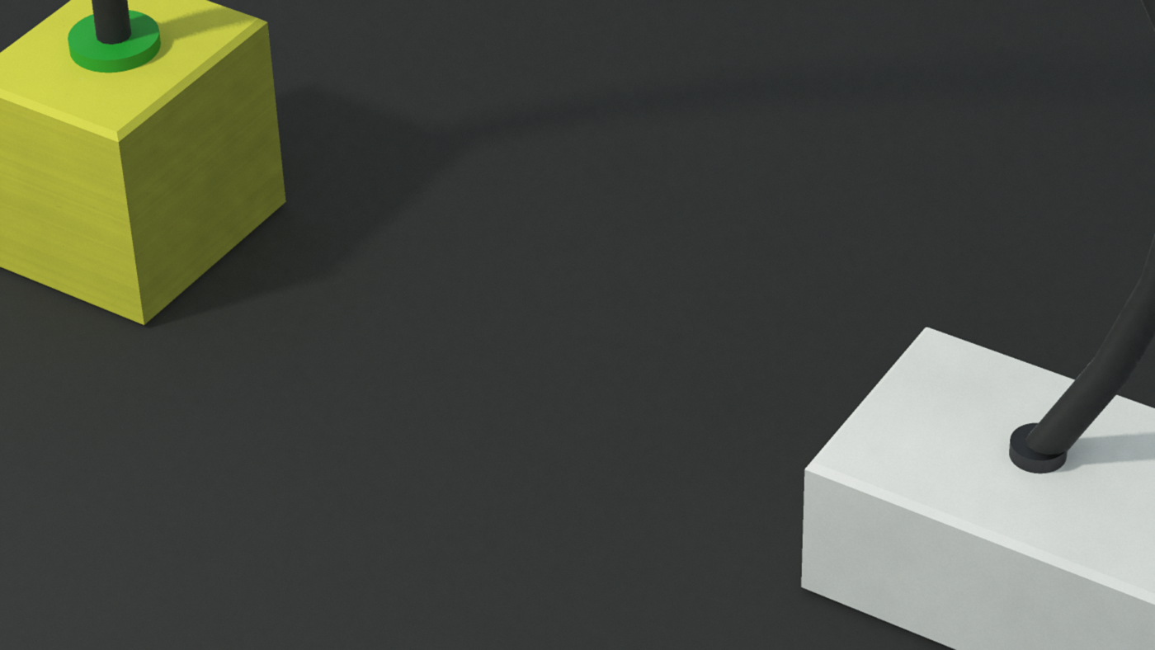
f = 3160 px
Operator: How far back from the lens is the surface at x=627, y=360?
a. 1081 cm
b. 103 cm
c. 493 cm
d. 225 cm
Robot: b
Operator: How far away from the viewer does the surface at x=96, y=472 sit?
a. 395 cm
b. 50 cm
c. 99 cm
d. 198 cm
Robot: c
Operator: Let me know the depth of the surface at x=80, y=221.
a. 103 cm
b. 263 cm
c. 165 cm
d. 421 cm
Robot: a
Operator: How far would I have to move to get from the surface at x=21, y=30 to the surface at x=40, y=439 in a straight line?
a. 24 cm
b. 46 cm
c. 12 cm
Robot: a
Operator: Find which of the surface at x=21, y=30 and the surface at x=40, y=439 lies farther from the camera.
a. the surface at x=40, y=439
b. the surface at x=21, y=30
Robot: b
